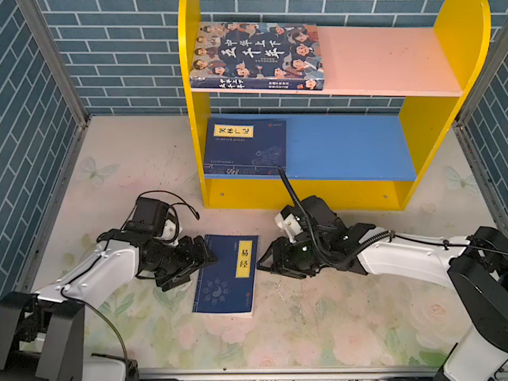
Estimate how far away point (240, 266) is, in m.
0.913
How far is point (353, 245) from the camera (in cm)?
65.6
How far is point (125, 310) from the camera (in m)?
0.866
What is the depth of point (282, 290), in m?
0.894
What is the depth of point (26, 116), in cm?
100.2
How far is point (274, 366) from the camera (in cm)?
79.8
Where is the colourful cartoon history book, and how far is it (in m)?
(227, 55), 0.735 m
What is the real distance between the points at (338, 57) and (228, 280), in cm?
53.4
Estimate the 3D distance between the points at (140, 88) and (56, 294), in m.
0.832
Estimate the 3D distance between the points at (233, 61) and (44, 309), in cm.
47.9
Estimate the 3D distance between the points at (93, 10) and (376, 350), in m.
1.026
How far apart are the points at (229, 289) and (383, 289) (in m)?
0.344
